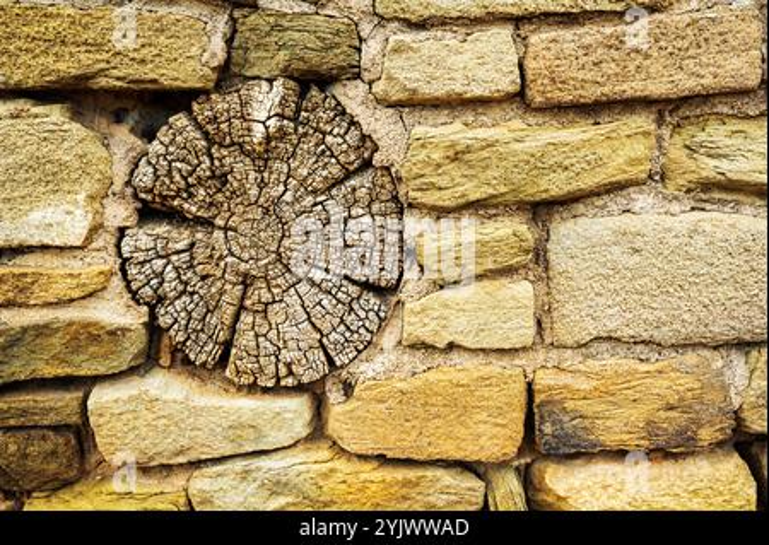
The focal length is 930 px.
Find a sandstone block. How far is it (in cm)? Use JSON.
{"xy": [330, 486], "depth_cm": 86.0}
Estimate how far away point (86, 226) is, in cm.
81.8
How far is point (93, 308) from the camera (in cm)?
83.4
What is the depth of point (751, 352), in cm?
85.5
